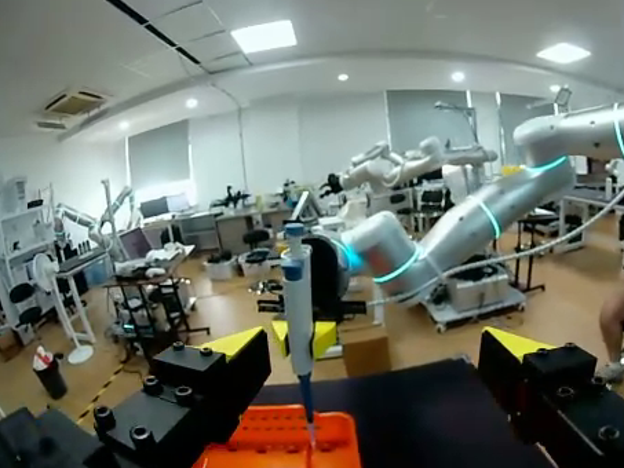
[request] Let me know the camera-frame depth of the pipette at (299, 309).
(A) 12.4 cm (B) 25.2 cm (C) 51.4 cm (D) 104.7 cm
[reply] B
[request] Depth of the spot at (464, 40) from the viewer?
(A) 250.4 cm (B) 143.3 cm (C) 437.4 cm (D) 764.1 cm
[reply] A
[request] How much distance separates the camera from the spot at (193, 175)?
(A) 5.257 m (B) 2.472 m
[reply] A
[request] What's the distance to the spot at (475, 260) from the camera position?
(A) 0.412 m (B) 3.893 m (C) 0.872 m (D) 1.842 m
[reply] D
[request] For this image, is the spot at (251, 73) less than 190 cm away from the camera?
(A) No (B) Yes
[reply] A
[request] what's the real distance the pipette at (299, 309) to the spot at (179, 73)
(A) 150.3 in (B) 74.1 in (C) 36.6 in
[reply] A
